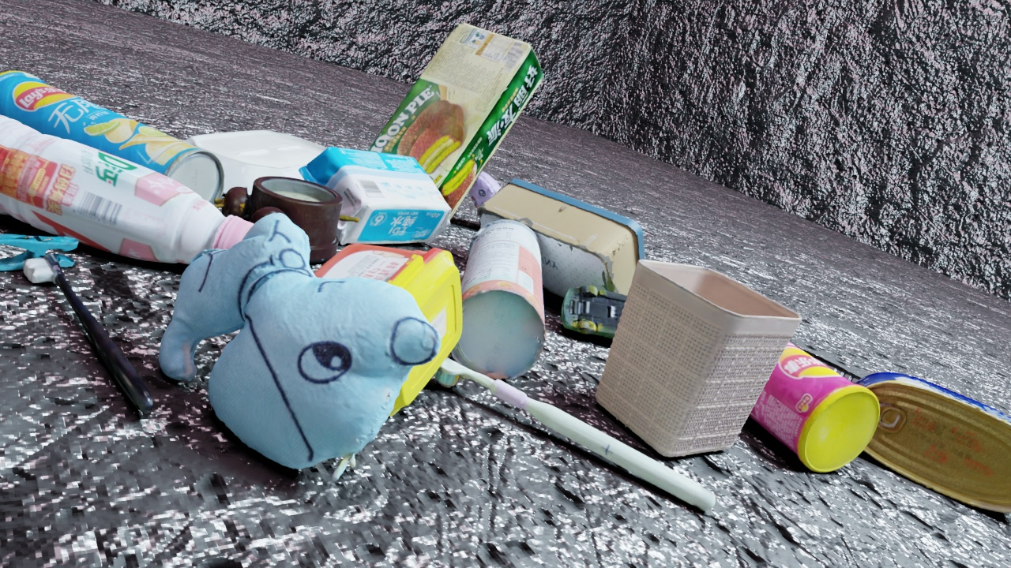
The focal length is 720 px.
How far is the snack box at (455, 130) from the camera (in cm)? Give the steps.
Edge pixels: (530, 44), (432, 181)
Actual span across the line of sight ≈ 20.0 cm
Span in pixels = √((530 - 432)² + (181 - 44)²) = 168 px
Distance = focal length · actual span / span in pixels = 720 · 20.0 / 168 = 85.7 cm
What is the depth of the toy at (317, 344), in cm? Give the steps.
Edge pixels: (187, 265), (390, 415)
Actual span across the line of sight ≈ 12.7 cm
Span in pixels = √((390 - 187)² + (415 - 265)²) = 252 px
Distance = focal length · actual span / span in pixels = 720 · 12.7 / 252 = 36.3 cm
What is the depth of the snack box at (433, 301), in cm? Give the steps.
Edge pixels: (347, 246), (423, 388)
Actual span across the line of sight ≈ 9.7 cm
Span in pixels = √((423 - 347)² + (388 - 246)²) = 161 px
Distance = focal length · actual span / span in pixels = 720 · 9.7 / 161 = 43.4 cm
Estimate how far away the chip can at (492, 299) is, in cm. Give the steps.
Edge pixels: (511, 220), (492, 378)
Actual span across the line of sight ≈ 13.0 cm
Span in pixels = √((511 - 492)² + (378 - 220)²) = 159 px
Distance = focal length · actual span / span in pixels = 720 · 13.0 / 159 = 58.9 cm
